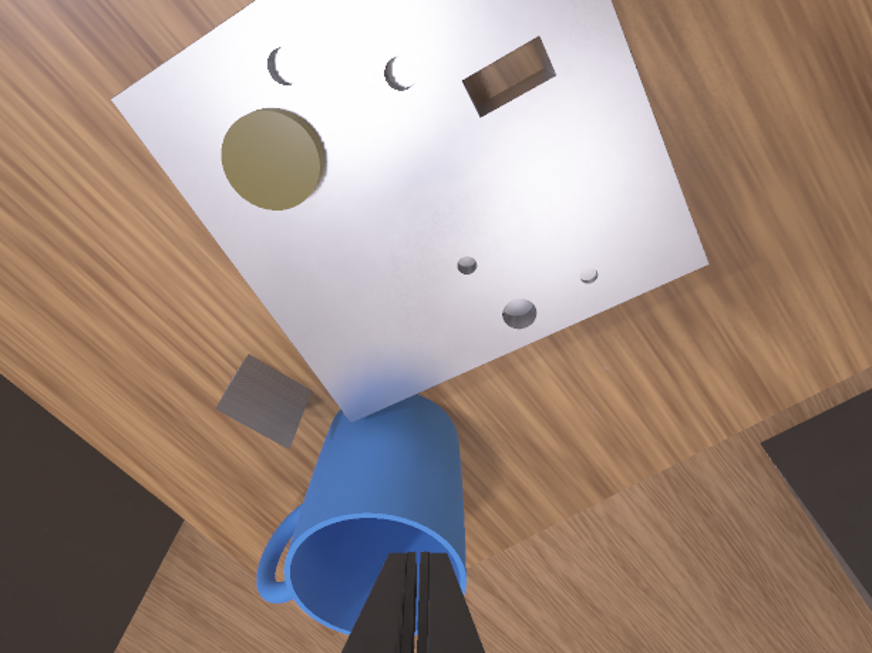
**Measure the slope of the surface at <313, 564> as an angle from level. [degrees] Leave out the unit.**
90

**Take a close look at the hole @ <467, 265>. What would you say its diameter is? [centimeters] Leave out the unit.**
0.9

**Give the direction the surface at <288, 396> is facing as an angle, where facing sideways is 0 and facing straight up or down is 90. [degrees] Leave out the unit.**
0

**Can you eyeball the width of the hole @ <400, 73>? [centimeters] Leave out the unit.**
1.3

